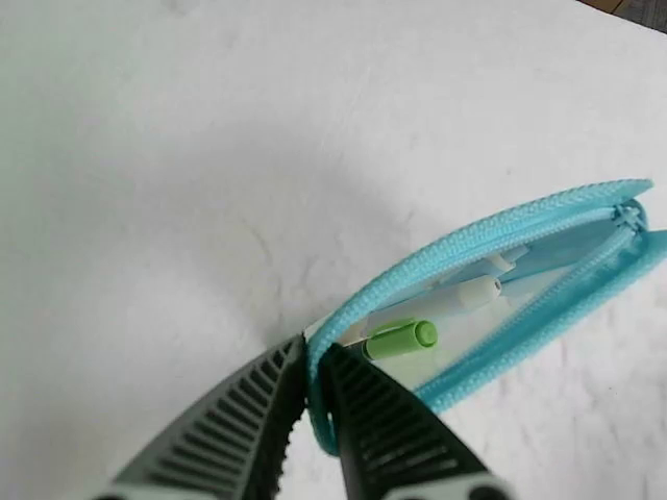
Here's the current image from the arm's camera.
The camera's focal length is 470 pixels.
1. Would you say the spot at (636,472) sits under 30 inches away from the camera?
Yes.
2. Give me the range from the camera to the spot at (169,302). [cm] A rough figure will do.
It's 31 centimeters away.
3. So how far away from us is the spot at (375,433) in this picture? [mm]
The camera is 97 millimeters from the spot at (375,433).
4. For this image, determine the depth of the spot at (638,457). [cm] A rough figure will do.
Maybe 31 centimeters.
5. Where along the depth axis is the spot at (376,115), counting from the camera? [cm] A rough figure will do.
36 centimeters.
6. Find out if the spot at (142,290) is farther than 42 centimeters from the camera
No.
